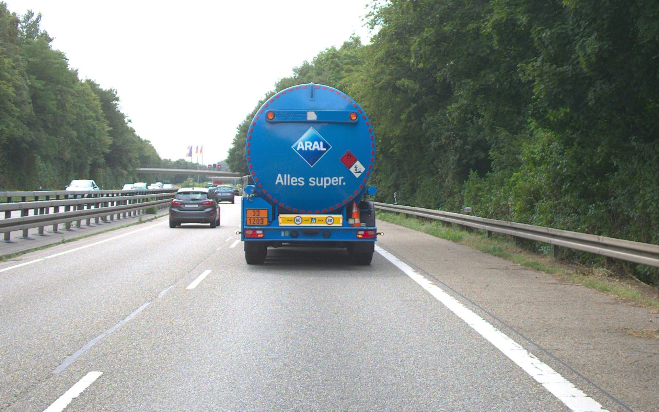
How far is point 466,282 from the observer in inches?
749

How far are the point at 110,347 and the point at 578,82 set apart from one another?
1639cm

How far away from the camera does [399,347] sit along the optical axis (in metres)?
11.2

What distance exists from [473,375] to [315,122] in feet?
37.4

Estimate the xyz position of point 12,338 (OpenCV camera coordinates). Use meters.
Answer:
(-3.11, 1.34, 11.61)

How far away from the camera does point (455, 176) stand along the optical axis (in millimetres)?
60924

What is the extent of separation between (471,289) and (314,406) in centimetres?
958

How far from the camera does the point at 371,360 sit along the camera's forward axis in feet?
34.2

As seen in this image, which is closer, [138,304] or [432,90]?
[138,304]

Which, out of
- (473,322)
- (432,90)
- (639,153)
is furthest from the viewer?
(432,90)

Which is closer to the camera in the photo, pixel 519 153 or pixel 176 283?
pixel 176 283

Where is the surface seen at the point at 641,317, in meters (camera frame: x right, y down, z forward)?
(3.77, 1.38, 14.13)

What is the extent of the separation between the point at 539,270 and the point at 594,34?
19.3ft

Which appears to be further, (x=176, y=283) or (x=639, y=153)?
(x=639, y=153)

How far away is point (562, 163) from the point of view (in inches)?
1350

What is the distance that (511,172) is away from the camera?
150 ft

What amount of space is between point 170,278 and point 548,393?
36.9 ft

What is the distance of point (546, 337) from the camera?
1208 cm

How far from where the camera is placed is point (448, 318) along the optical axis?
45.4 feet

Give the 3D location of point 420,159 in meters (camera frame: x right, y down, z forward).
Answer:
(6.21, -2.82, 77.96)

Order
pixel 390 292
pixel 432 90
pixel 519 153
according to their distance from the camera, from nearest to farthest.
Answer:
pixel 390 292, pixel 519 153, pixel 432 90

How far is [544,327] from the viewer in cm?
1287

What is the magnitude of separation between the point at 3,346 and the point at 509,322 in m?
5.65
